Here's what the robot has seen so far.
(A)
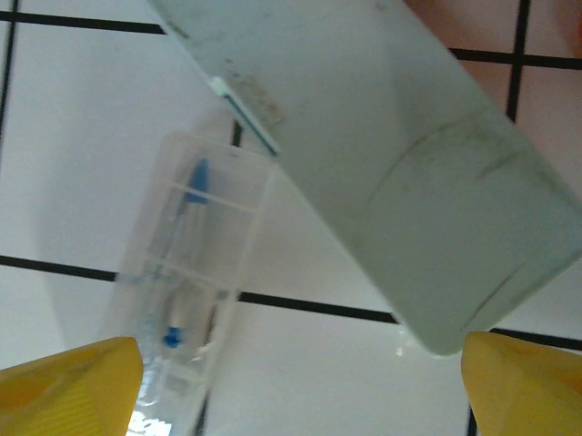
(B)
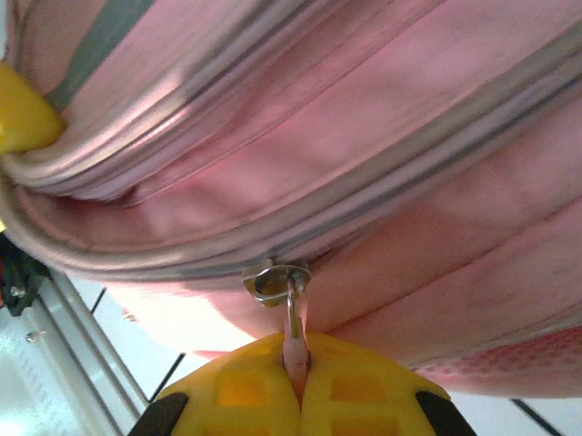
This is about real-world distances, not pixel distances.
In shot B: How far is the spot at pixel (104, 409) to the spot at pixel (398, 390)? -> 0.333 m
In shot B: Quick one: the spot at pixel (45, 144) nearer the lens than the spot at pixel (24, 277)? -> Yes
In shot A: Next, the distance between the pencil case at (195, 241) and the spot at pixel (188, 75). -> 0.065 m
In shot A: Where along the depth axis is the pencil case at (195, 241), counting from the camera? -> 0.139 m
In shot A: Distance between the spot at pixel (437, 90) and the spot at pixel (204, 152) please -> 0.085 m
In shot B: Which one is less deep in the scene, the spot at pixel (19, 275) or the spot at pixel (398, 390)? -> The spot at pixel (398, 390)
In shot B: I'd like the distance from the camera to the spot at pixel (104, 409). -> 0.309 m
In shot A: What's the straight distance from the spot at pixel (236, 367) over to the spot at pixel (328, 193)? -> 0.076 m
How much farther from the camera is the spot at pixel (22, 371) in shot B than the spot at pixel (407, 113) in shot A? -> 0.265 m
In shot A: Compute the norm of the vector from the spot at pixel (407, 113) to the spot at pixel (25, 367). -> 0.117 m
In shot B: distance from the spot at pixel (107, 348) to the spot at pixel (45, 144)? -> 0.254 m
